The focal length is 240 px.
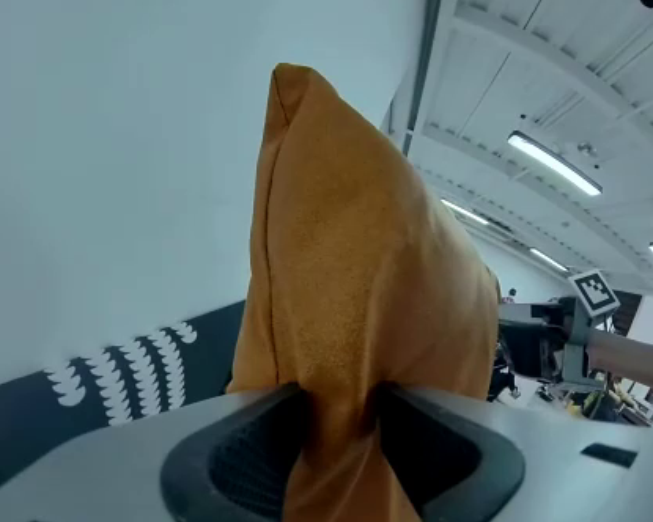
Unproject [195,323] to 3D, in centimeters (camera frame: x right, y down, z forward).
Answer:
(-32.2, 15.1, 53.7)

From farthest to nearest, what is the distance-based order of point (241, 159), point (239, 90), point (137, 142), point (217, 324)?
point (217, 324), point (241, 159), point (239, 90), point (137, 142)

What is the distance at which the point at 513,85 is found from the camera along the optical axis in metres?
1.511

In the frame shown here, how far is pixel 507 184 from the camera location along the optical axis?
307.7 centimetres

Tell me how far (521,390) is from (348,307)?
335.6 cm

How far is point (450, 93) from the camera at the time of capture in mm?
2091

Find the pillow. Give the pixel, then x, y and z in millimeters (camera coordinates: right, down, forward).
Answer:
(354, 334), at (13, 33, 105)

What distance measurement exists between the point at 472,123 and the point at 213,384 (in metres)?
3.392

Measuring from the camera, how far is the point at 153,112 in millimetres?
257

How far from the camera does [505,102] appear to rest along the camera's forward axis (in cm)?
176.2

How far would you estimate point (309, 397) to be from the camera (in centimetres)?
10.6

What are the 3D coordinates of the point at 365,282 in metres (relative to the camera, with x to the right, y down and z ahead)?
(0.018, 0.010, 0.105)

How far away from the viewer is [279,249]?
0.110 m

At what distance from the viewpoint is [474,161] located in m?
2.866

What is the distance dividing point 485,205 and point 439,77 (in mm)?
3010

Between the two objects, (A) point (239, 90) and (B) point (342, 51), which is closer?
(A) point (239, 90)

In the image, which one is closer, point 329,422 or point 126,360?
point 329,422

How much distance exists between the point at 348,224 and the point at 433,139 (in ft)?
11.614
